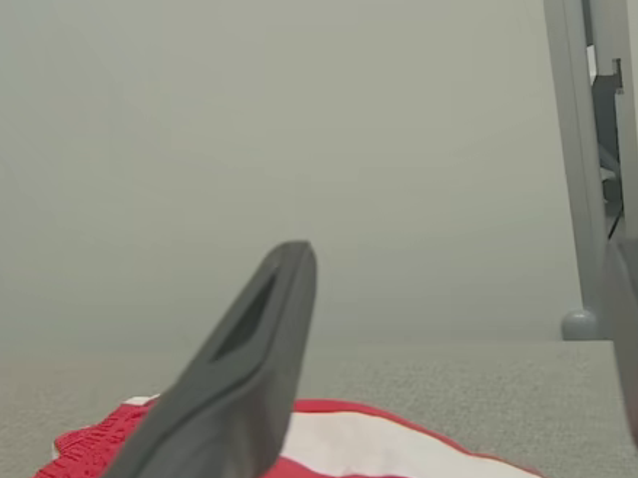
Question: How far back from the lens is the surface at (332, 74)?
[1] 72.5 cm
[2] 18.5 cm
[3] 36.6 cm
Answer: 1

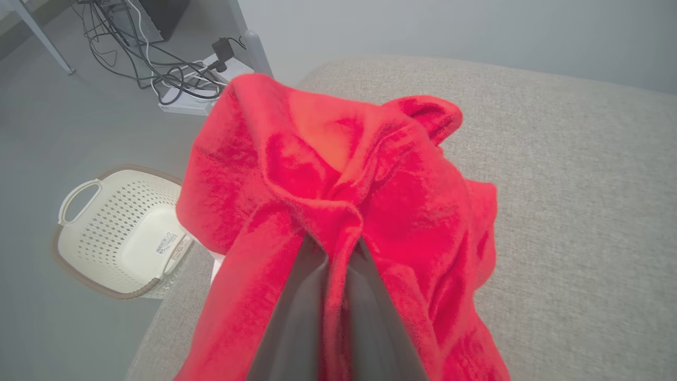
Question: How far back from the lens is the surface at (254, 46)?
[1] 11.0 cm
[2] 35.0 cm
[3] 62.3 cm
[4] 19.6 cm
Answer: 3

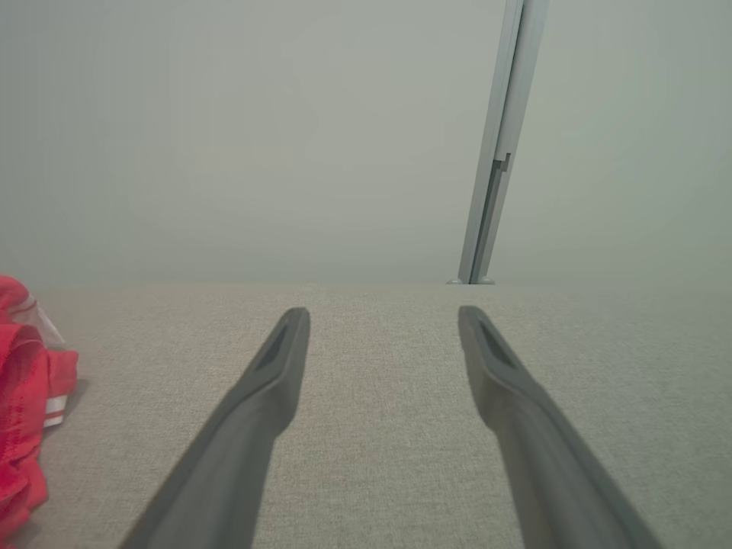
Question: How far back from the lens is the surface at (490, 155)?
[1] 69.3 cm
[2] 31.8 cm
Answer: 1

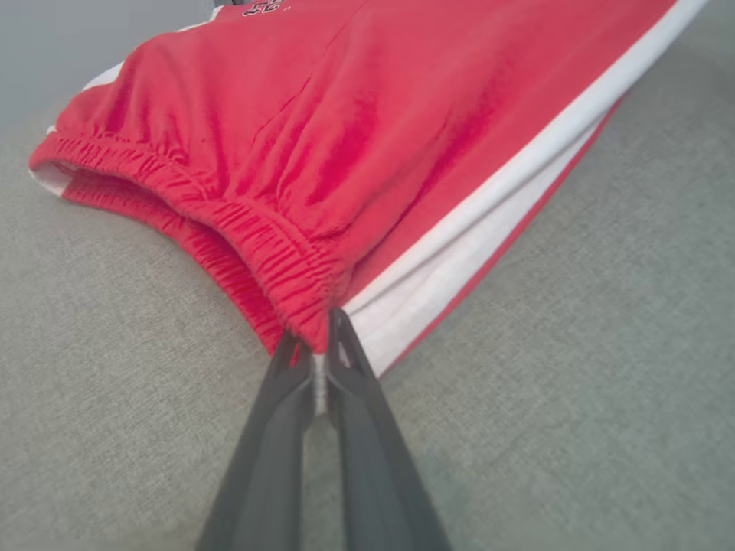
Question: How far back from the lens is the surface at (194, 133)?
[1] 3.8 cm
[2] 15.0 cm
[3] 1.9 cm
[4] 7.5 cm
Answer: 2

